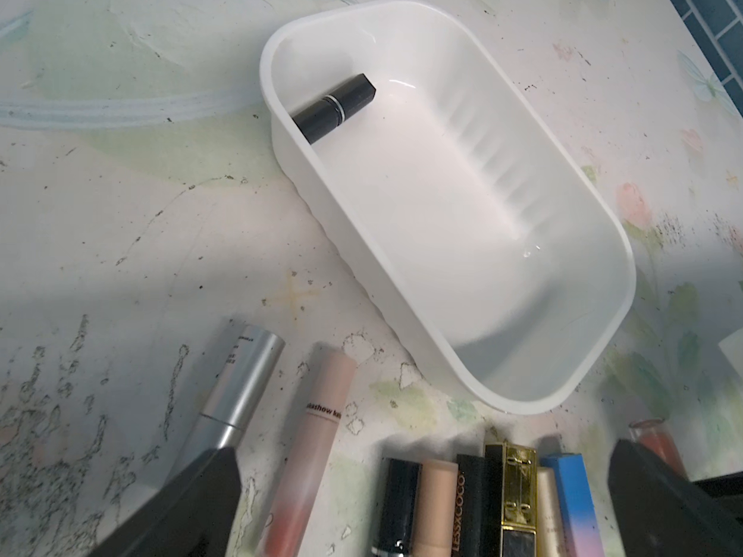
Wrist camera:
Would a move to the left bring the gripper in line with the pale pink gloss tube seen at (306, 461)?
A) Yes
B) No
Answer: A
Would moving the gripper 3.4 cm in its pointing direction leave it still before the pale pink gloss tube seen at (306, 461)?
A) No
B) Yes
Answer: B
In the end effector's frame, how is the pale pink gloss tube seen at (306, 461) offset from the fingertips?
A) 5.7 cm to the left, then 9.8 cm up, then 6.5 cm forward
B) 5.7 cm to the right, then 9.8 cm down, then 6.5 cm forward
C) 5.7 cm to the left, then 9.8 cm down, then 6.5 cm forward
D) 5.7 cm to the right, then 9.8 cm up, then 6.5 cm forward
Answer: C
